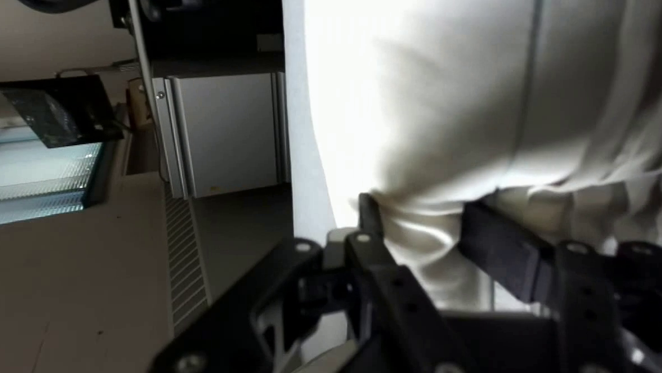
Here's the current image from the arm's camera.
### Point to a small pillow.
(426,131)

